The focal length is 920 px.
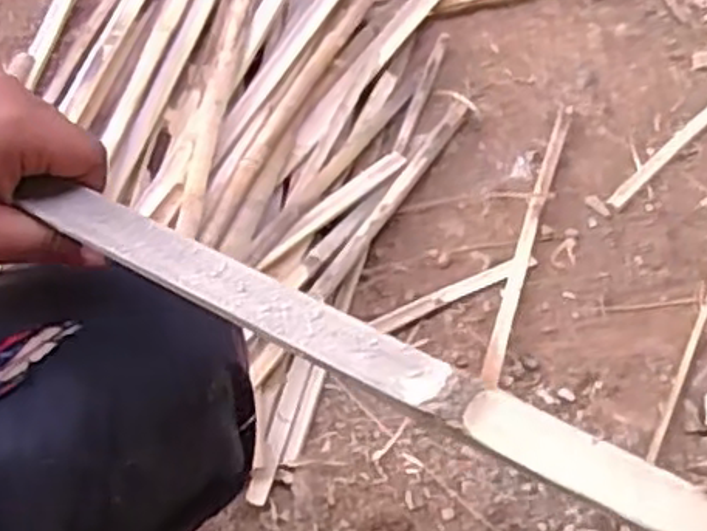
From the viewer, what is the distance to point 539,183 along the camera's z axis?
1233 mm

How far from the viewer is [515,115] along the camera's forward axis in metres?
1.327

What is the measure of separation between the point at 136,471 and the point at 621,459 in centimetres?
23.5

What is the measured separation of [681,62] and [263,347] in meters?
0.873

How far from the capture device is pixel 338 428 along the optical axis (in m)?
0.966

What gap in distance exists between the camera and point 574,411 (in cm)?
104.6

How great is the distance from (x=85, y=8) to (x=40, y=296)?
0.939 metres

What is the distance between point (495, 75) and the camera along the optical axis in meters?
1.375

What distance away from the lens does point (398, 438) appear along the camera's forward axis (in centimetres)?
96.7

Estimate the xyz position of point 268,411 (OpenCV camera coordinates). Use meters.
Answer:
(-0.088, 0.150, 0.939)

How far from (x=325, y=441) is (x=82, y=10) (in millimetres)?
721

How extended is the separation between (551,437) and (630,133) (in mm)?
1087

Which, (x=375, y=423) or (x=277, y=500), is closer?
(x=277, y=500)

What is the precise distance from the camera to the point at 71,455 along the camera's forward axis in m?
0.430

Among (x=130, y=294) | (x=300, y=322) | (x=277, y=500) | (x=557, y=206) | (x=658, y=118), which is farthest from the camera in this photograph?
(x=658, y=118)

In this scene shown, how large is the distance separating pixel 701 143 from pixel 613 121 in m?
0.122

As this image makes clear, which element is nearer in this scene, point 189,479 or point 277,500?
point 189,479

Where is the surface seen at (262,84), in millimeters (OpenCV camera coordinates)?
(-116, -225, 1176)

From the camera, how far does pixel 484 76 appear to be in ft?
4.487

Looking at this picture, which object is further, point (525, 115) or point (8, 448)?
point (525, 115)

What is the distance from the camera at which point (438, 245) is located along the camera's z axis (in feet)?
3.746

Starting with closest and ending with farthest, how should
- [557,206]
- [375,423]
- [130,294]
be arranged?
[130,294] < [375,423] < [557,206]

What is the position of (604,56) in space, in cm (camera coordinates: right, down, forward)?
(36.5, -30.4, 145.1)
